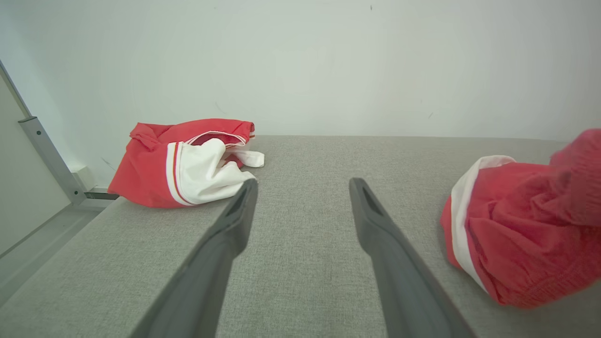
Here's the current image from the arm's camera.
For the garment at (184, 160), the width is 200 millimeters.
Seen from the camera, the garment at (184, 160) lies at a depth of 288 millimeters.
